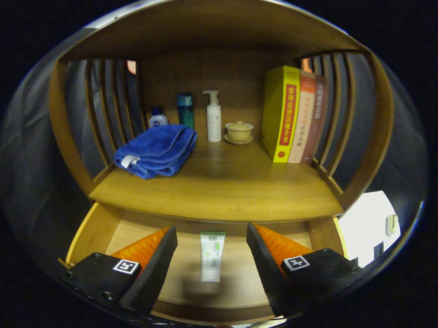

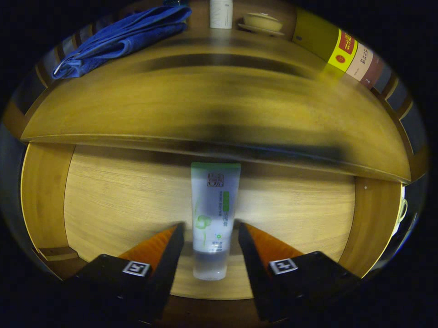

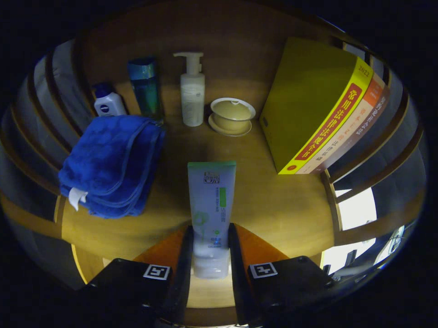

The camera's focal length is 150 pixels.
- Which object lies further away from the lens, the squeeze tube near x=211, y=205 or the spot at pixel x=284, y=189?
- The spot at pixel x=284, y=189.
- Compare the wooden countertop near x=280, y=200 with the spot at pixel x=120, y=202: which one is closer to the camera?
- The spot at pixel x=120, y=202.
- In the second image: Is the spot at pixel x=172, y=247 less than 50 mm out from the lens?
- No.
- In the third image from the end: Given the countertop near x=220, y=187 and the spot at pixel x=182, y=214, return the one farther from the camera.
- The countertop near x=220, y=187.
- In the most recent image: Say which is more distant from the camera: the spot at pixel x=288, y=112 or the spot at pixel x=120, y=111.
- The spot at pixel x=120, y=111.
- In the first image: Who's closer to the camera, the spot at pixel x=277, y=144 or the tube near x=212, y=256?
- The tube near x=212, y=256.
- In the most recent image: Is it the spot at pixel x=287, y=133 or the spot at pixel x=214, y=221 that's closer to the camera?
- The spot at pixel x=214, y=221.
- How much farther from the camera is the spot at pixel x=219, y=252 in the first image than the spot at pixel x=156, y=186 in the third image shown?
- 40 mm.
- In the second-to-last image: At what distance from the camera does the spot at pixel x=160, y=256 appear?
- 73 mm.
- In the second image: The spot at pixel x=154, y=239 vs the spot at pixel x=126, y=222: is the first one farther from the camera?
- No.
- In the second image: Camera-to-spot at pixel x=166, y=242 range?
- 95 mm.
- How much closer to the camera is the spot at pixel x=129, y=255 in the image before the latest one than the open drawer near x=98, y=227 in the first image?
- 159 mm.
